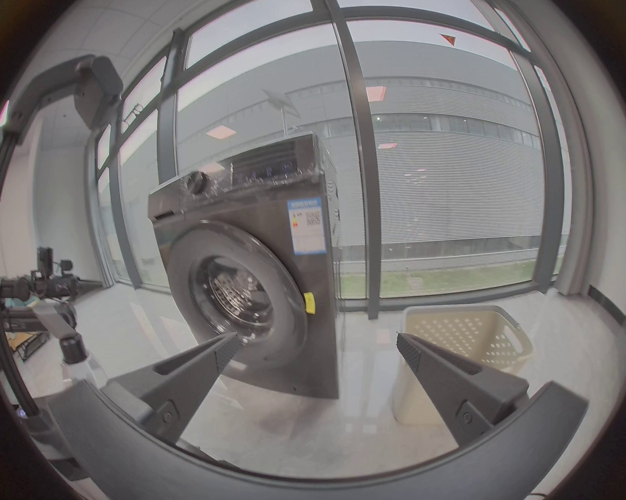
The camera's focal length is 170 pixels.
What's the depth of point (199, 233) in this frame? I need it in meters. Close to 0.395 meters.
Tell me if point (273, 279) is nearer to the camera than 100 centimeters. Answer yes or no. yes
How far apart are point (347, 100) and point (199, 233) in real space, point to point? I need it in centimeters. Approximately 99.8 centimeters.
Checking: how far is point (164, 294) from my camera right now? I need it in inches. 58.9 inches.
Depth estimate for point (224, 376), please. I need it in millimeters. 616 millimeters or so.
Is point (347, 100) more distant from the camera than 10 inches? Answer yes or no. yes
